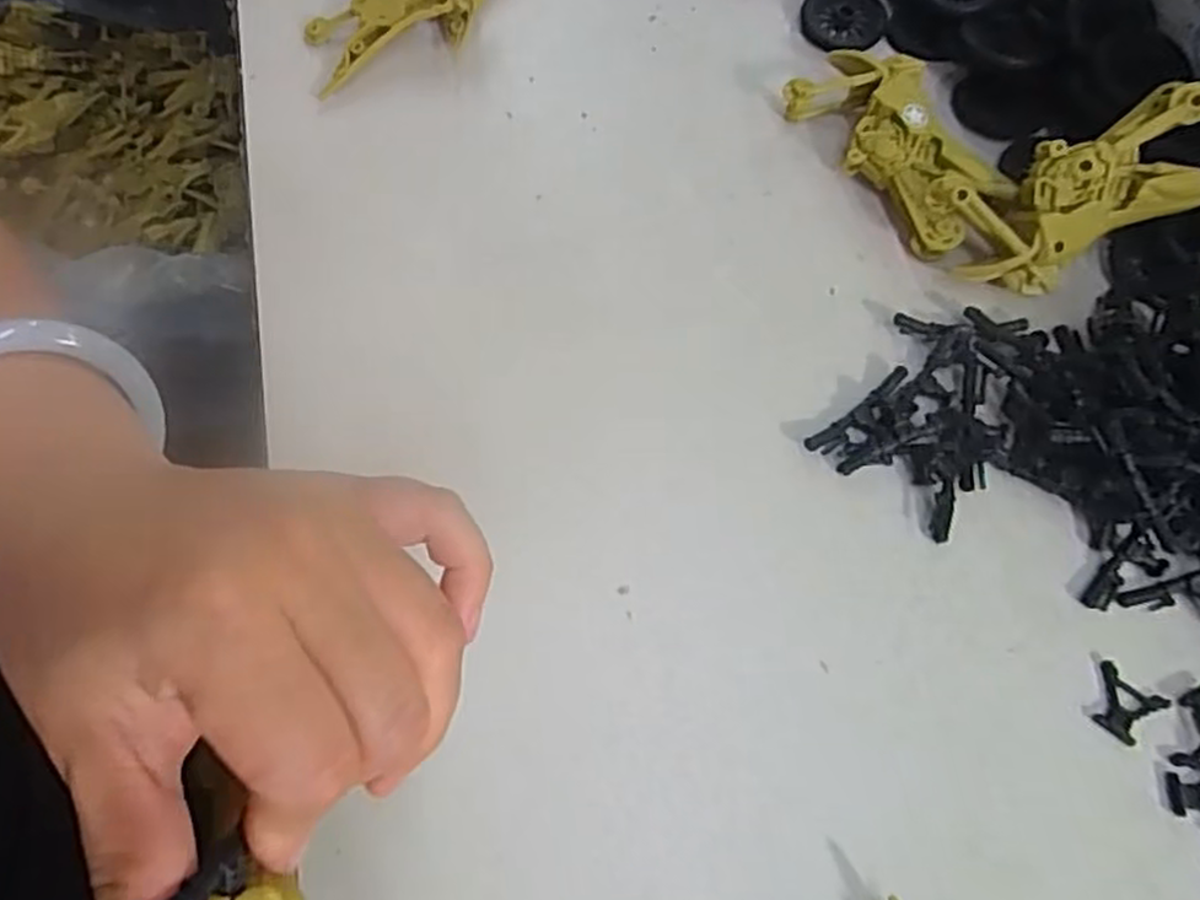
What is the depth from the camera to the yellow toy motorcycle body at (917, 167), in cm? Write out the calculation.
Edge pixels: (829, 56), (1018, 254)
Real span across the line of sight ≈ 11.3 cm
Span in the image = √((1018 - 829)² + (254 - 56)²) = 274 px
Focal length ≈ 870 px
Depth = focal length × real span / span in the image = 870 × 11.3 / 274 = 35.9 cm
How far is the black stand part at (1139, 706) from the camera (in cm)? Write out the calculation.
Edge pixels: (1097, 661), (1169, 708)
Real span across the line of sight ≈ 2.7 cm
Span in the image = √((1169 - 1097)² + (708 - 661)²) = 86 px
Depth = focal length × real span / span in the image = 870 × 2.7 / 86 = 27.3 cm
